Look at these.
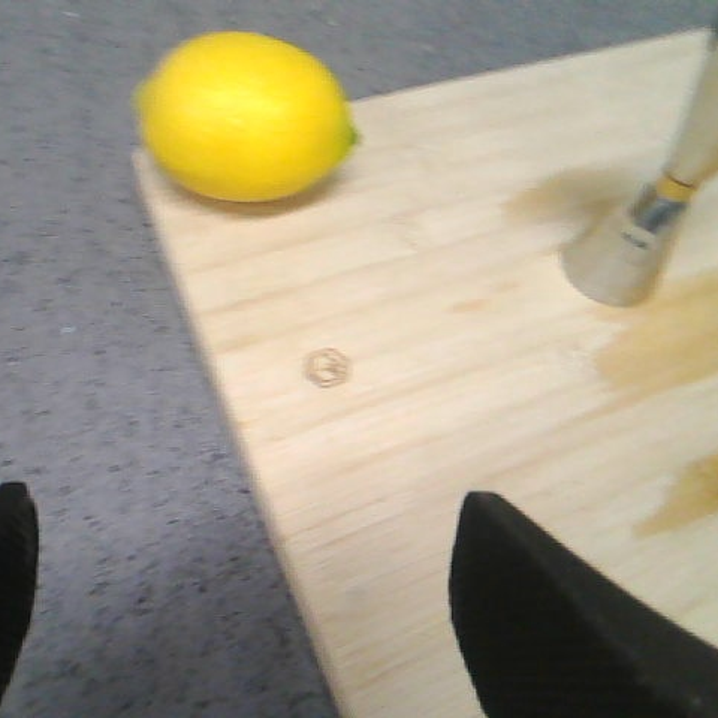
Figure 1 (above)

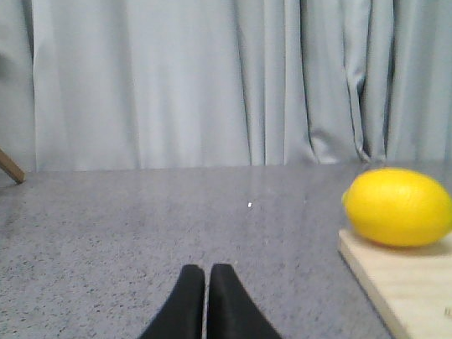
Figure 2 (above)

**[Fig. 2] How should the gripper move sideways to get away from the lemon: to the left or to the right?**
Left.

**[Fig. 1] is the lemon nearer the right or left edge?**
Left.

